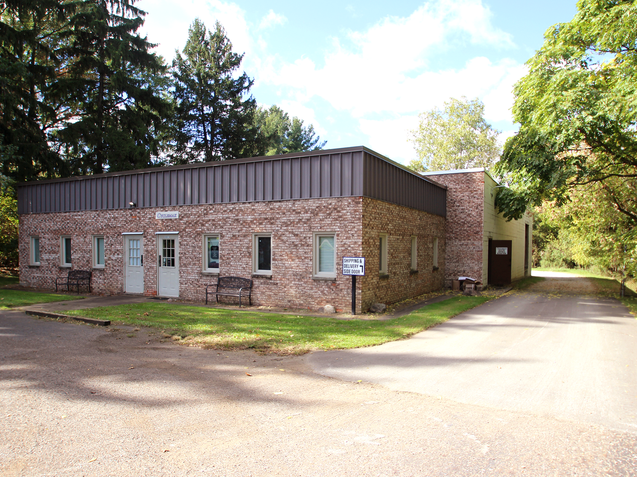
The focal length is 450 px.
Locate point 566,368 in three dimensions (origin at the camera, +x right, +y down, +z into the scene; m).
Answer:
(3.90, 2.06, 7.07)

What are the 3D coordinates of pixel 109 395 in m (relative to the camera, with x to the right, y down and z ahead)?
(-2.58, 1.94, 5.48)

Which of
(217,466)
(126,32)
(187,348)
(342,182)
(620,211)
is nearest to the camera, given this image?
(217,466)

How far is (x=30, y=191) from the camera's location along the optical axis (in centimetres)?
2012

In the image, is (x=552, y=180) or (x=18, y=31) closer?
(x=552, y=180)

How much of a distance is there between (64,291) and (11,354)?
40.0 feet

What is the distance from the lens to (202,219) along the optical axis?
15355 mm

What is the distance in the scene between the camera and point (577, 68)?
52.0 feet

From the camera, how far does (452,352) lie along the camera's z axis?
8.07 metres

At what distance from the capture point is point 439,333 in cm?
989

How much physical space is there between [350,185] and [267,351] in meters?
6.15

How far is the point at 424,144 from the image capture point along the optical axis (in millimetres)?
47934

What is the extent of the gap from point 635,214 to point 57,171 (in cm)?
2995

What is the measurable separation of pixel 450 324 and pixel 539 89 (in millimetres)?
10844

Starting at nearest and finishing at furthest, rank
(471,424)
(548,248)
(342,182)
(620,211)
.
(471,424)
(342,182)
(620,211)
(548,248)

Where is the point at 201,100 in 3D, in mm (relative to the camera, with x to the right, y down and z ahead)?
(-8846, -10387, 33665)

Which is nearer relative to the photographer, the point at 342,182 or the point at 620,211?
the point at 342,182

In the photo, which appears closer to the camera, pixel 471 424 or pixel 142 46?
pixel 471 424

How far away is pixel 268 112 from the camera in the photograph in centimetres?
5470

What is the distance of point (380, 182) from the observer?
1364cm

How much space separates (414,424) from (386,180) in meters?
10.2

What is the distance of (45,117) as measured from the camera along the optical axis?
2700 centimetres

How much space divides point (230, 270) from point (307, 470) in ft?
37.9
